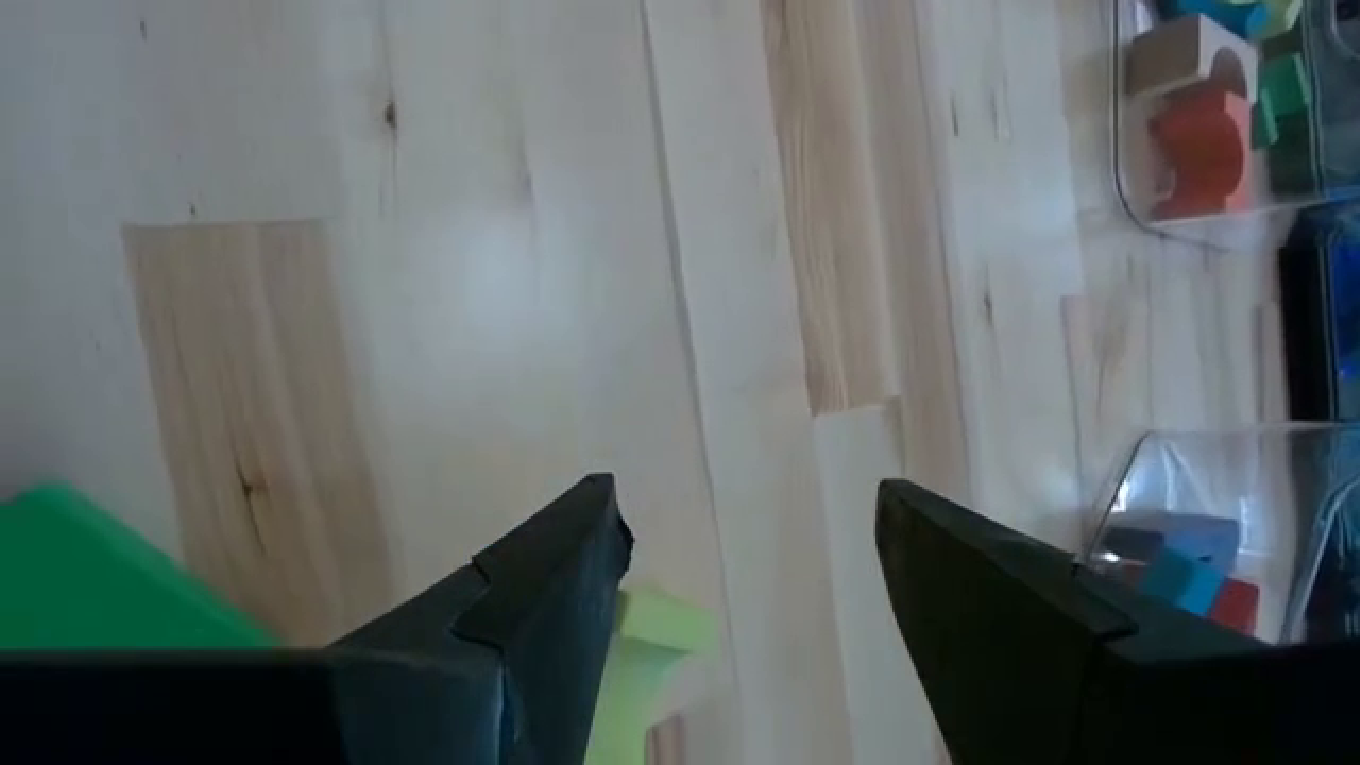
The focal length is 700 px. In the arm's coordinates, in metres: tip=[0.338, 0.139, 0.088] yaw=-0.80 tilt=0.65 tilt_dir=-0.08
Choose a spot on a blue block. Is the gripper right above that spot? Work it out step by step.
Blue block: pixel (1178, 581)
Where the gripper would land: (558, 469)
Offset right in the image ≈ 0.260 m
Offset up in the image ≈ -0.053 m
Image right, in the arm's axes = (cos(yaw), sin(yaw)) = (cos(-0.80), sin(-0.80)) = (0.697, -0.717)
Image up, in the arm's axes = (-sin(yaw), cos(yaw)) = (0.717, 0.697)
Move = offset right × image right + offset up × image up = 0.260 × (0.697, -0.717) + (-0.053) × (0.717, 0.697) = (0.143, -0.223) m
Goal = tip + move = (0.338, 0.139) + (0.143, -0.223) = (0.481, -0.084) m
Length of the move = √(0.143² + (-0.223)²) = 0.265 m
Lined up (within 0.02 m)? 0.265 ≥ 0.02, so no
